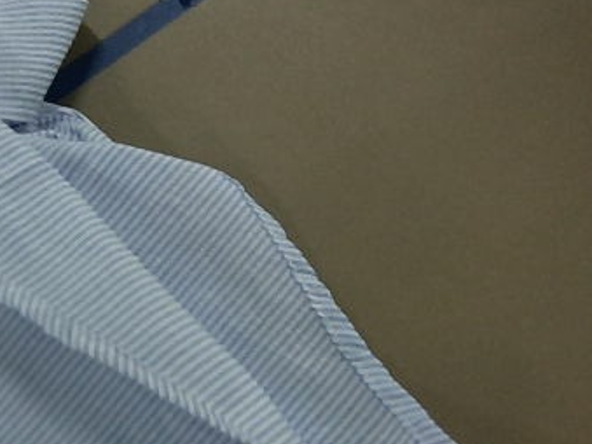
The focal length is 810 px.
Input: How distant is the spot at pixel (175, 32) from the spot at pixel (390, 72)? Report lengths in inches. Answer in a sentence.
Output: As the crow flies, the spot at pixel (390, 72) to the spot at pixel (175, 32) is 2.8in.
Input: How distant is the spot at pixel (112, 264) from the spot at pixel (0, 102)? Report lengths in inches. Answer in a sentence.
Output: As the crow flies, the spot at pixel (0, 102) to the spot at pixel (112, 264) is 2.9in.
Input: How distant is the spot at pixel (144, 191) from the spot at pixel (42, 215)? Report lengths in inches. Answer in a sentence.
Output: As the crow flies, the spot at pixel (42, 215) to the spot at pixel (144, 191) is 1.2in.
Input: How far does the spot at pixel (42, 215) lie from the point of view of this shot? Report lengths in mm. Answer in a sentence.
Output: The spot at pixel (42, 215) appears at a camera distance of 217mm.
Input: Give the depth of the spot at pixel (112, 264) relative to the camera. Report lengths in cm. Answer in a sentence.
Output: The spot at pixel (112, 264) is at a depth of 21.4cm.
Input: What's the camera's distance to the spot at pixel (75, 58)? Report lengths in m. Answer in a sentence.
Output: Along the camera's viewing axis, the spot at pixel (75, 58) is 0.261m out.
